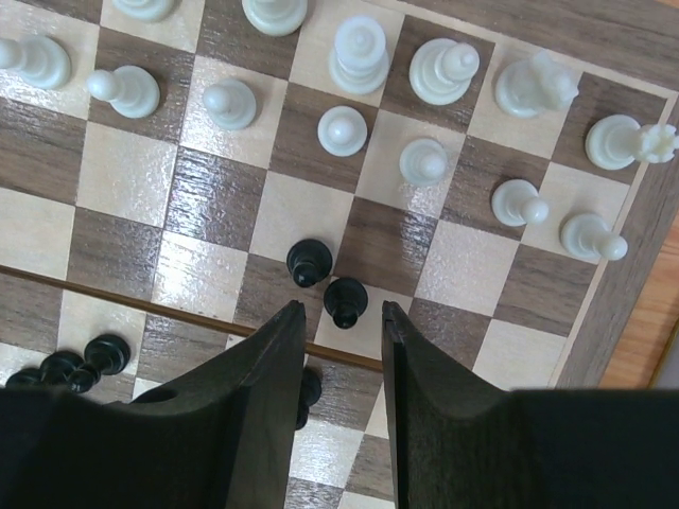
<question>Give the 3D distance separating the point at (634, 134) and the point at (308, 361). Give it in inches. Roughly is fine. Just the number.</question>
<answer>5</answer>
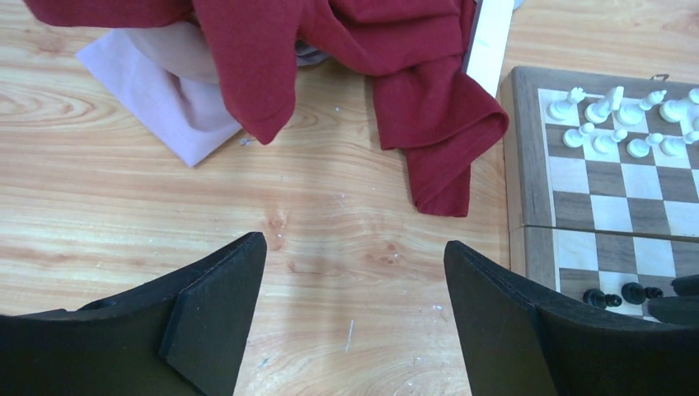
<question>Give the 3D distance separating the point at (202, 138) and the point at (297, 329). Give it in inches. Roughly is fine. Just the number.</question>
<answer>6</answer>
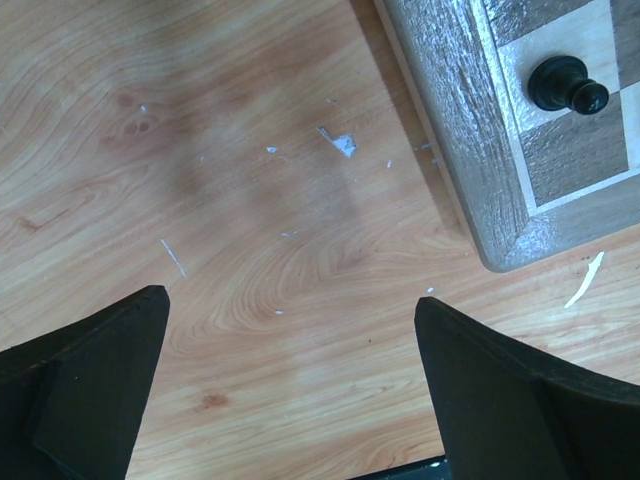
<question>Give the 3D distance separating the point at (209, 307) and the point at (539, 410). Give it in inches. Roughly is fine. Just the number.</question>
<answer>7</answer>
